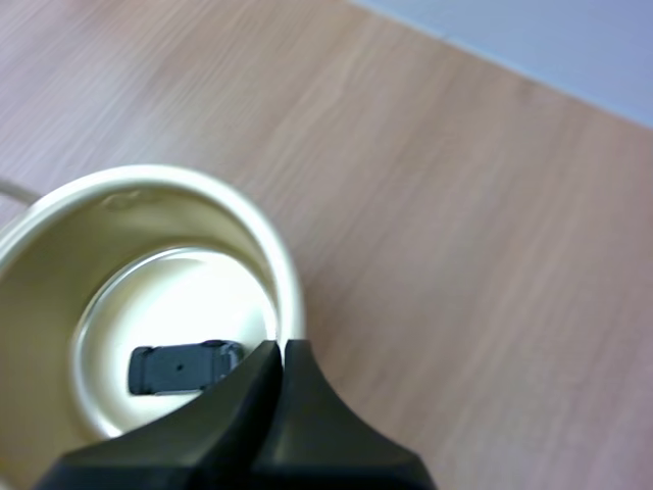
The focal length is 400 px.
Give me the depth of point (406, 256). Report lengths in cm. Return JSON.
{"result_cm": 25.0}
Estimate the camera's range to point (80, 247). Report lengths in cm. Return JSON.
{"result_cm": 18.1}
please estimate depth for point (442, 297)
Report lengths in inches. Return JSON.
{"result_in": 9.5}
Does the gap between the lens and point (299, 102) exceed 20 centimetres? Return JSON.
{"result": true}
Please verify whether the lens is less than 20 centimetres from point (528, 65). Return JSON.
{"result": false}
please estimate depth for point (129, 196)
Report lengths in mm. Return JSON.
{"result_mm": 174}
